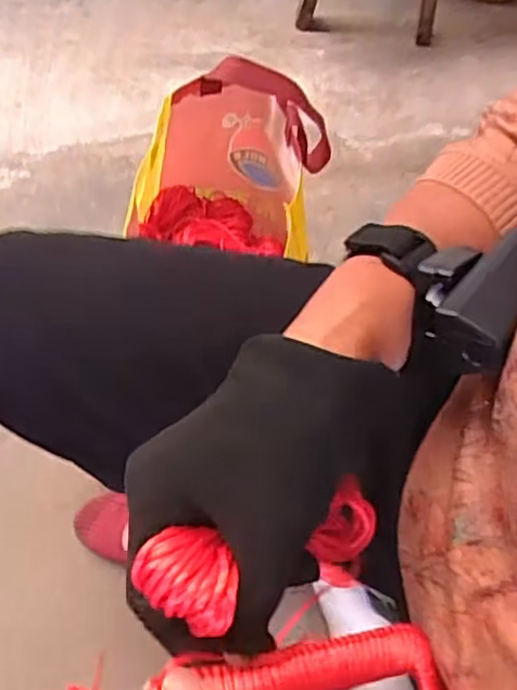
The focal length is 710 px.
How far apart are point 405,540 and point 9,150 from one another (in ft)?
2.963

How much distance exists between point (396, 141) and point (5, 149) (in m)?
0.566

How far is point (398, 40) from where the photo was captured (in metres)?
1.174

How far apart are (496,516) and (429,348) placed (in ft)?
0.278

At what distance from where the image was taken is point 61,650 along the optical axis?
799 millimetres

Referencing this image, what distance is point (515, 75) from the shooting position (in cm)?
113.3

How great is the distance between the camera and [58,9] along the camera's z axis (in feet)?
3.860

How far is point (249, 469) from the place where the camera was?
0.262 meters

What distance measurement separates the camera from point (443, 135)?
1082 millimetres

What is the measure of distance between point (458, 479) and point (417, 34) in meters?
0.986

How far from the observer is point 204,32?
1.157m

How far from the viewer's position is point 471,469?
0.330 m

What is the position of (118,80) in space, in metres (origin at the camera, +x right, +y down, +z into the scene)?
(-0.210, -0.385, 1.130)

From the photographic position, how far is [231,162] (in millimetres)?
863

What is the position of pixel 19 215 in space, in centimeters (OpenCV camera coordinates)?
(-33.2, -17.0, 101.6)

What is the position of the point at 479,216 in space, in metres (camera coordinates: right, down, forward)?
(0.106, -0.058, 0.350)
